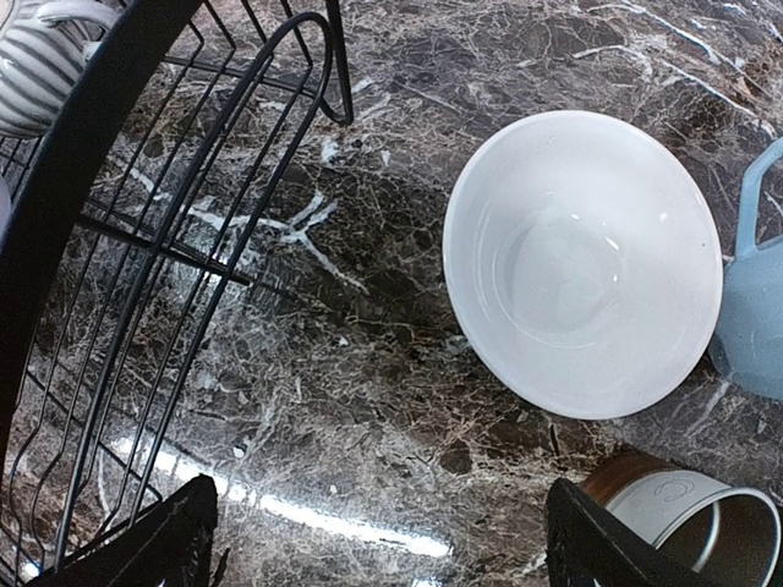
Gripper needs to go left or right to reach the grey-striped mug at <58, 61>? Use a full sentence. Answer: Relative to the gripper, the grey-striped mug at <58, 61> is on the left.
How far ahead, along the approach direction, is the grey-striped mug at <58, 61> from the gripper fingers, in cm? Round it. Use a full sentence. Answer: Only counting the approach direction, the grey-striped mug at <58, 61> is forward of the fingertip plane by 16 centimetres.
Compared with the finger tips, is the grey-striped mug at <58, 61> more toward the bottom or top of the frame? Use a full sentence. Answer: The grey-striped mug at <58, 61> is closer to the top edge than the finger tips.
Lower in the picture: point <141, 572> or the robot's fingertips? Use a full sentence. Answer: In the picture, point <141, 572> appears lower than the robot's fingertips.
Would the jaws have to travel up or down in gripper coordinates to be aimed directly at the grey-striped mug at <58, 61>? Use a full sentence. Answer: To aim directly at the grey-striped mug at <58, 61>, the end effector must shift, in its own frame, up.
